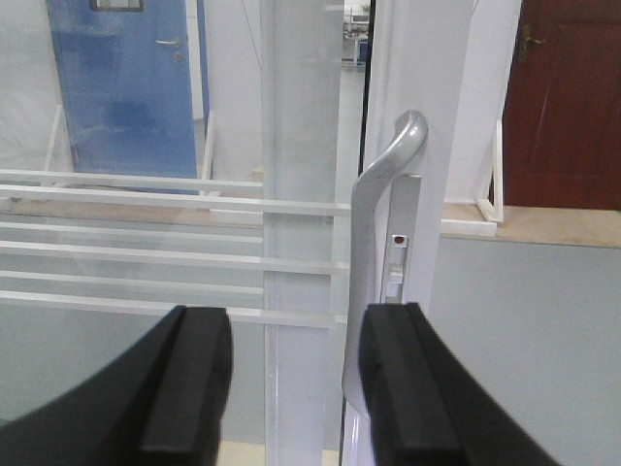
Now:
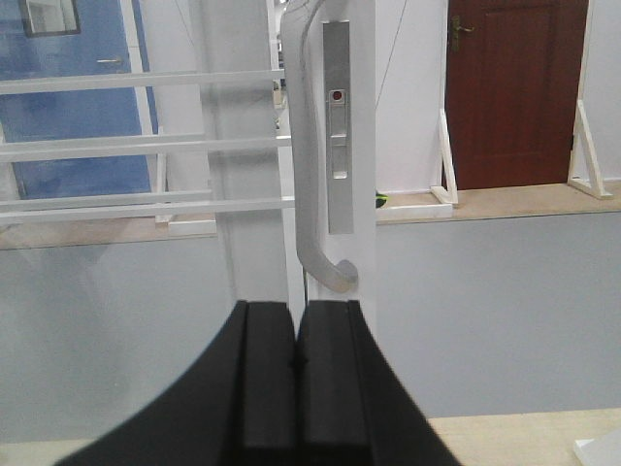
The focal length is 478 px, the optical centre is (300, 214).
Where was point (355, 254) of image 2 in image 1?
hidden
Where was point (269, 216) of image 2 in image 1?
[316, 334]
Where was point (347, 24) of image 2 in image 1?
[419, 179]
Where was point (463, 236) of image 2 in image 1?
[503, 258]
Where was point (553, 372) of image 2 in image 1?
[577, 426]
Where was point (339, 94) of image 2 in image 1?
[401, 239]
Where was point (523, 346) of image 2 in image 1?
[550, 393]
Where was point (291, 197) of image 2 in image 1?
[342, 319]
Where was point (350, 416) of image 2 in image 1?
on the gripper
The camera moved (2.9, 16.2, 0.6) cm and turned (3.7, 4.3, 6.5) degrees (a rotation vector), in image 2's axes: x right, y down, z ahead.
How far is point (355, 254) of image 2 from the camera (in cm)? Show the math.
Same point in image 1: hidden, so can't triangulate
Depth by eye ~ 52.7 cm
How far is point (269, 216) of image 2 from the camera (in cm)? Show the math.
Same point in image 1: (316, 334)
Lens distortion: small
Corrected for the turn = (316, 334) rotated by (-3.7, -4.3, -6.5) degrees = (296, 367)
Parallax in y = 367 - 216 = 151 px
Pixels from centre = 367 - 214 = 153 px
Depth = (focal length * move down - pixels from centre * move ahead) / parallax = (478 * 16.2 - 153 * 0.6) / 151 = (7743.6 - 91.8) / 151 = 7651.8 / 151 = 50.7 cm
